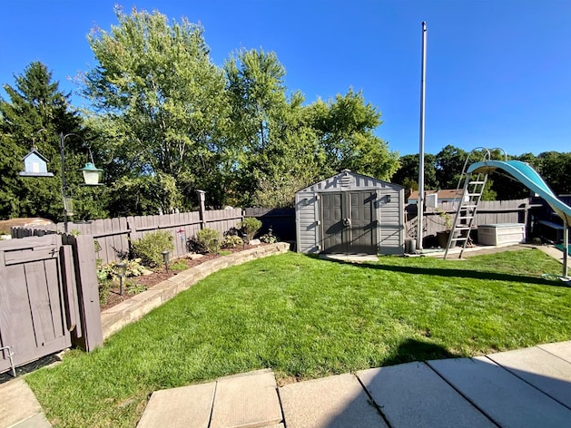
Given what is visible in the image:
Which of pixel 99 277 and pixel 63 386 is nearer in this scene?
pixel 63 386

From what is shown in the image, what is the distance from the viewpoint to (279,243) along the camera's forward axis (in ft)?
29.1

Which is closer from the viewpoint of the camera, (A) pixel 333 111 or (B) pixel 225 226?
(B) pixel 225 226

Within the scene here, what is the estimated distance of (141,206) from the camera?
16.5 meters

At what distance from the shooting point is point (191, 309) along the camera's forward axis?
12.8 feet

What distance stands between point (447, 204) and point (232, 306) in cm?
980

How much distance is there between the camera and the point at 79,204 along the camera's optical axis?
14640 mm

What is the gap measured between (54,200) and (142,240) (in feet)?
44.4

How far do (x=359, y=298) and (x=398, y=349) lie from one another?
149 centimetres

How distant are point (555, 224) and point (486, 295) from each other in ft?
27.6

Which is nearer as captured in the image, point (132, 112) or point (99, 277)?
point (99, 277)

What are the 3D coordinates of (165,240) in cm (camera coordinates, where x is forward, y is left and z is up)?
(608, 281, -63)

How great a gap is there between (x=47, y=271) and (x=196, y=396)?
2.02 m

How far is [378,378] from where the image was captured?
2252mm

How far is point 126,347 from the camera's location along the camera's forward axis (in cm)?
290

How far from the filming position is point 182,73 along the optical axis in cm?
1431

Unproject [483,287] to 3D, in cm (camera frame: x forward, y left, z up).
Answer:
(457, -347, -130)

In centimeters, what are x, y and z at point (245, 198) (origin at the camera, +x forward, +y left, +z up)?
(1742, 268, 106)

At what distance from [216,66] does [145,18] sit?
4306 mm

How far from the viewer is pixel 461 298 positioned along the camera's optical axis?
408 cm

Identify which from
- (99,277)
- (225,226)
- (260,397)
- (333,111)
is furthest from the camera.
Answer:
(333,111)

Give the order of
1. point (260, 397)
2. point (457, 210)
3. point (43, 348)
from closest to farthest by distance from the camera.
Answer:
point (260, 397) → point (43, 348) → point (457, 210)

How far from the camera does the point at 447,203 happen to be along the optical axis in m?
10.7
